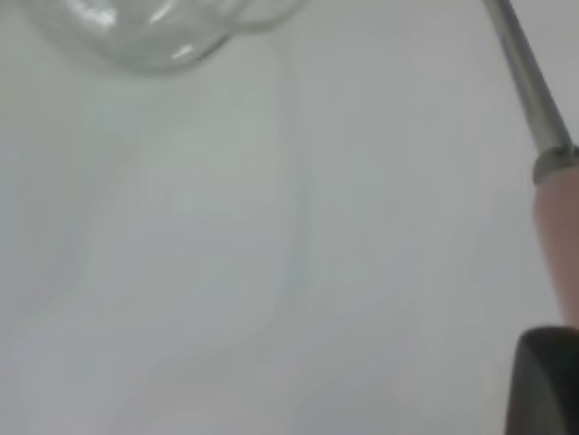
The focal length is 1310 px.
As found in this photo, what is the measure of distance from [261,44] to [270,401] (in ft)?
0.279

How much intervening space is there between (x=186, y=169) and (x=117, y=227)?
2.5cm

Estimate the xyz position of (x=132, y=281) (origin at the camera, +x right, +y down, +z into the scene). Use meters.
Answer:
(-0.030, 0.012, 0.254)

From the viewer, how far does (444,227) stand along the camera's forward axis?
1.298ft

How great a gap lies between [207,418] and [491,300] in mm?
176

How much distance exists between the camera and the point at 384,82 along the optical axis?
345 mm

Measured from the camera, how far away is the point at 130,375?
0.258 m

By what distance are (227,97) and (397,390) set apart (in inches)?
5.30

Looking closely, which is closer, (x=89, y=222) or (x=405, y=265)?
(x=89, y=222)

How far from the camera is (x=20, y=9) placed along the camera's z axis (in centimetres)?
21.4

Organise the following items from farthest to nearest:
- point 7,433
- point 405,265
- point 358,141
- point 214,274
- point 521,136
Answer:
point 521,136 → point 405,265 → point 358,141 → point 214,274 → point 7,433

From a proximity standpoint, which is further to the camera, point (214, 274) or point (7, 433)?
point (214, 274)

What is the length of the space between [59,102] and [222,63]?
0.055 meters

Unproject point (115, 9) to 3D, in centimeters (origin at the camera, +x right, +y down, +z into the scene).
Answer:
(-3.2, -3.8, 23.7)

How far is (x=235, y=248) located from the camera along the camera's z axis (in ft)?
0.947

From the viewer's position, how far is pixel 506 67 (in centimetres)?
42.0

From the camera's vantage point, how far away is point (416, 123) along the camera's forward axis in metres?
0.367

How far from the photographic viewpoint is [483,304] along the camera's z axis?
434mm

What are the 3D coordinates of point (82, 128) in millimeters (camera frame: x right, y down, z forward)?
(-37, -16, 234)

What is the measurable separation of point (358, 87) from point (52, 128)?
12.1 centimetres

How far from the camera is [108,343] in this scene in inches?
9.86

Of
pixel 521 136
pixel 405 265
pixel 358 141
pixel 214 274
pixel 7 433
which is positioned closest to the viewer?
pixel 7 433

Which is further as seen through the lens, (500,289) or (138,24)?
(500,289)
